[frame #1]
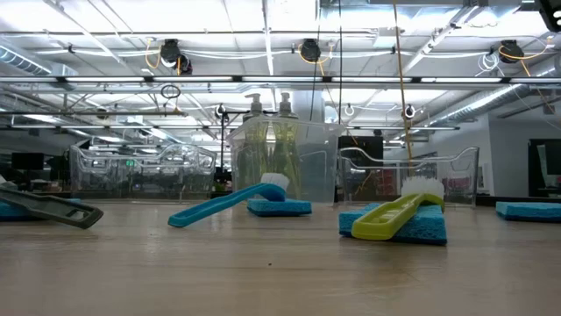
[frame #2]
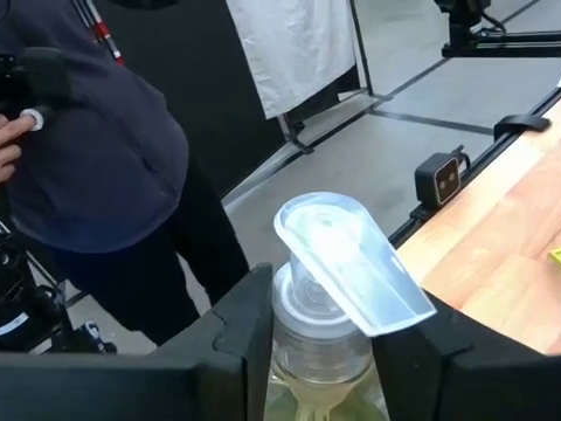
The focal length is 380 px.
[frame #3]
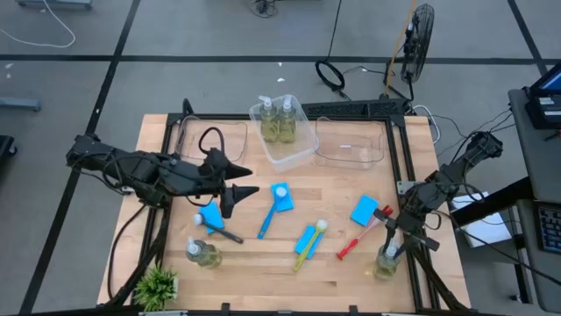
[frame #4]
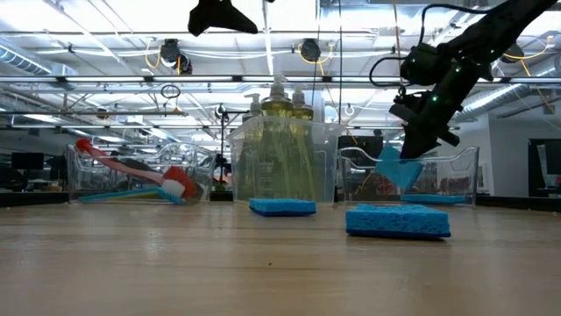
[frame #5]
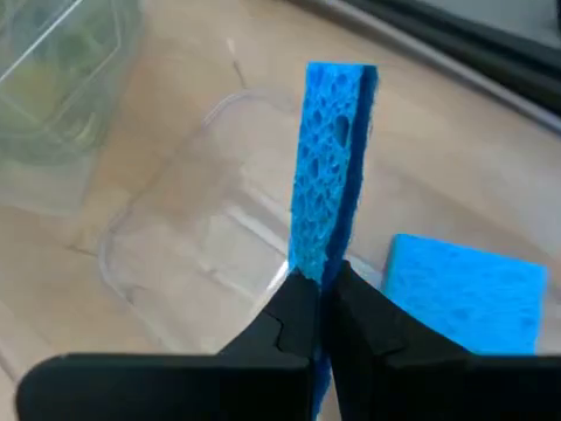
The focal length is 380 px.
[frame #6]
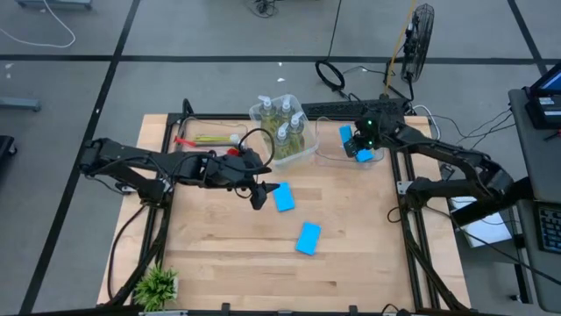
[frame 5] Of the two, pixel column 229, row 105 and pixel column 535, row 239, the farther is pixel column 229, row 105.
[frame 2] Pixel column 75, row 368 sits 0.03 metres from the camera.
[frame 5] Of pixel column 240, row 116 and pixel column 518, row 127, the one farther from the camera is pixel column 240, row 116.
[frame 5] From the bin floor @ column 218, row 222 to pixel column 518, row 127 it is 0.17 metres.
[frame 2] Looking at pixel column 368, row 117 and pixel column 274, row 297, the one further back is pixel column 368, row 117.
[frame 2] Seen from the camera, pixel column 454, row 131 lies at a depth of 2.12 metres.
